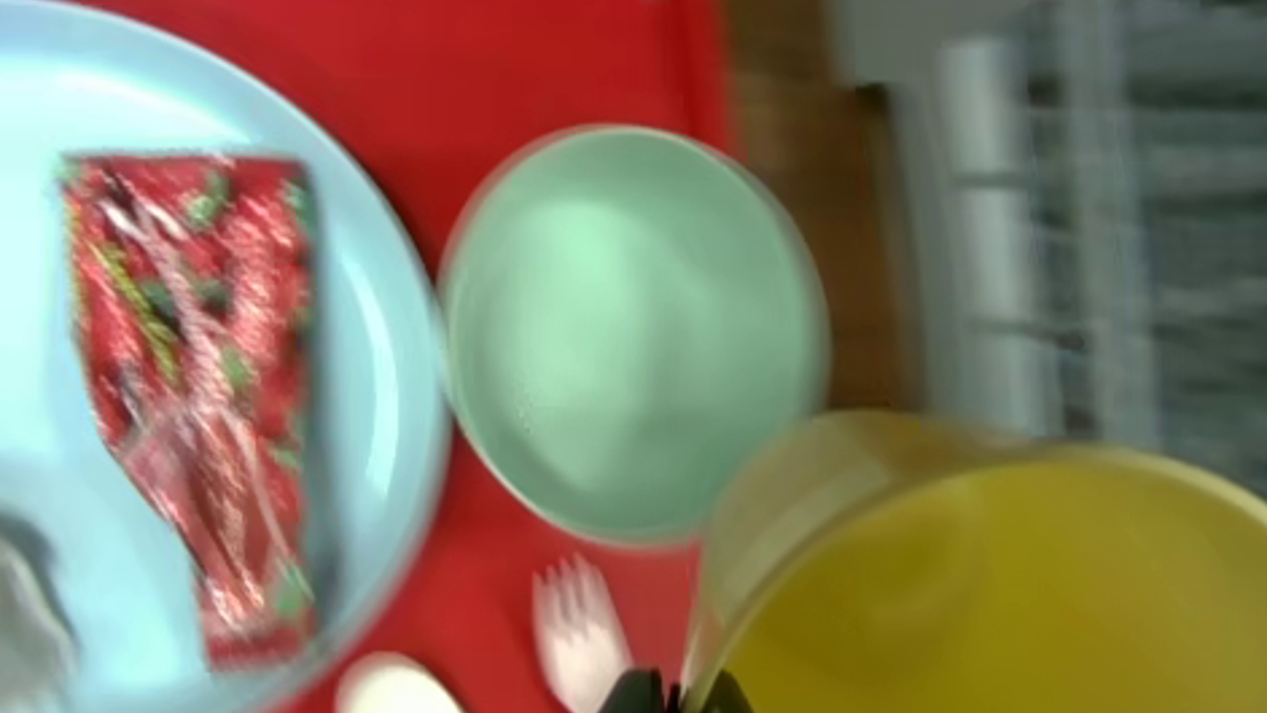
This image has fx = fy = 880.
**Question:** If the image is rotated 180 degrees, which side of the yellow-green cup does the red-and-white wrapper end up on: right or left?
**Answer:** Right.

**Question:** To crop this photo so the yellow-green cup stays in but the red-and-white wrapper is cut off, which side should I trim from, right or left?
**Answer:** Left.

